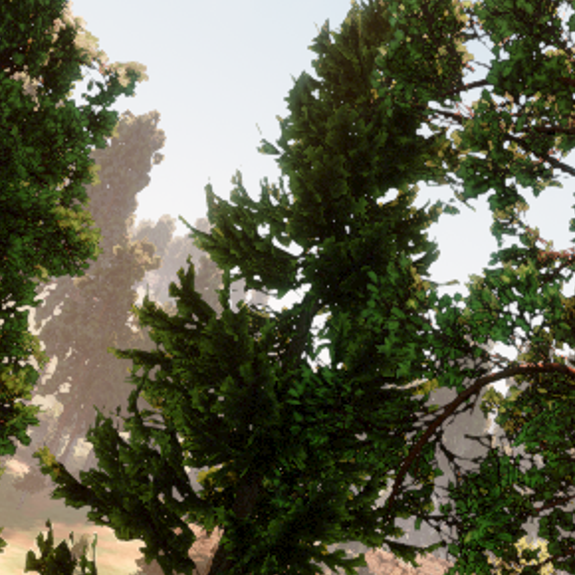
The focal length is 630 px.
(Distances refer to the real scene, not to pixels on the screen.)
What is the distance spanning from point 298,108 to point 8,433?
12285 mm

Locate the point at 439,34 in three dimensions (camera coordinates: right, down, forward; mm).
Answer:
(3718, -6024, 15062)

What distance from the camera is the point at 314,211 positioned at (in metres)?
17.8

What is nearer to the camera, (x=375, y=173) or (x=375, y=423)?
(x=375, y=423)

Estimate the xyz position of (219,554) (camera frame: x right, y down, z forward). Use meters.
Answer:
(-1.71, 7.16, 17.07)

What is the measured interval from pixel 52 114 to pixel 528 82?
31.2 ft

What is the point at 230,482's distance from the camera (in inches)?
803

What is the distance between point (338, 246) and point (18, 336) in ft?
26.3

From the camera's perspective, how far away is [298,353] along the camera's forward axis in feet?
60.8

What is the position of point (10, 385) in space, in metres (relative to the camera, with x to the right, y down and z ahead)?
(-4.38, 1.62, 10.92)

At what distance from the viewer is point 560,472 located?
64.4ft

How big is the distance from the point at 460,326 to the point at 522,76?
5.61m

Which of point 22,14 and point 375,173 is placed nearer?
point 22,14

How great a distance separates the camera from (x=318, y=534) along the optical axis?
558 inches

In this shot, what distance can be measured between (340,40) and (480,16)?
674 centimetres

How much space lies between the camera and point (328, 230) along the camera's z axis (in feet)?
60.8

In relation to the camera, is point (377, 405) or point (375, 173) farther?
point (375, 173)

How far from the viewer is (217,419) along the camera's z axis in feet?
51.5

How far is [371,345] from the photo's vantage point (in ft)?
51.8

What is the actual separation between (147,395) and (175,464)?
3.02m

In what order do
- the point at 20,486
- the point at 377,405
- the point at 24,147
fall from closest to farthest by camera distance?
the point at 24,147
the point at 377,405
the point at 20,486

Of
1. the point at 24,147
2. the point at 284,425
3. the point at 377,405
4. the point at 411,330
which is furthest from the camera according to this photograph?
the point at 377,405

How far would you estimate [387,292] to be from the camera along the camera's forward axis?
47.0ft
